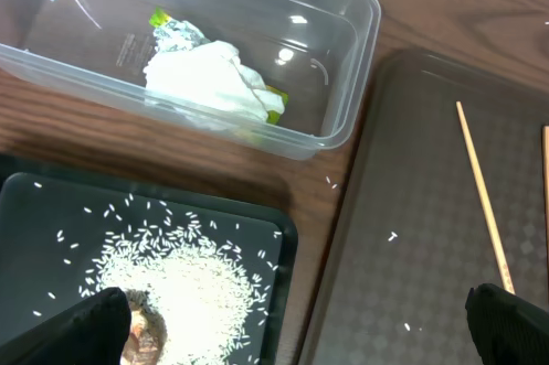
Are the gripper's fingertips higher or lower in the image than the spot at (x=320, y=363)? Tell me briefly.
The gripper's fingertips are higher in the image.

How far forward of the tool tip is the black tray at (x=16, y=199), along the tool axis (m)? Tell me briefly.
About 0.199m, forward only.

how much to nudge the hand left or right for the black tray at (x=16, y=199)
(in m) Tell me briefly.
0.248m left to line up with the black tray at (x=16, y=199).

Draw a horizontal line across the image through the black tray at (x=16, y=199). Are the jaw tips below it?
Yes.

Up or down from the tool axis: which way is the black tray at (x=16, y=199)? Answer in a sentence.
In the gripper's frame, the vertical direction toward the black tray at (x=16, y=199) is down.

